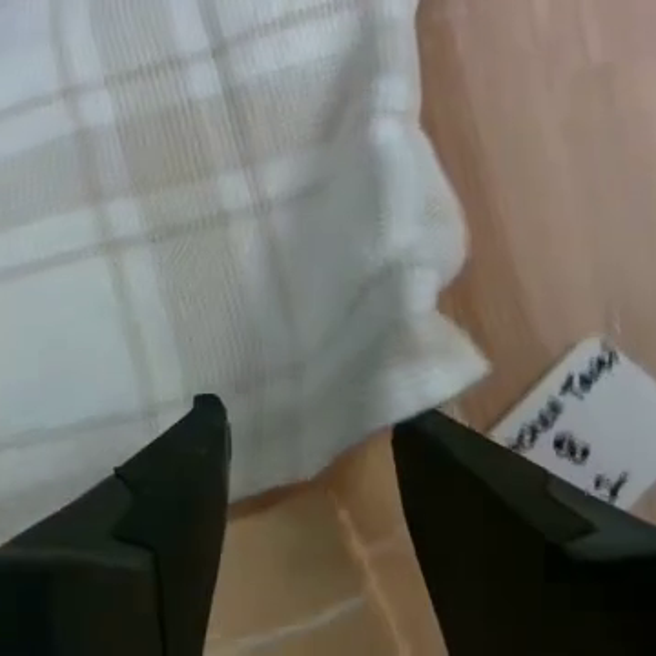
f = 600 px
Forward distance along the tool axis, fingertips to the small white label seen at 602,423, in centimeters?
Answer:
3.9
How far apart sideways are the gripper tips and the small white label seen at 602,423, and in what direction, in centimeters?
Answer:
7.4 right
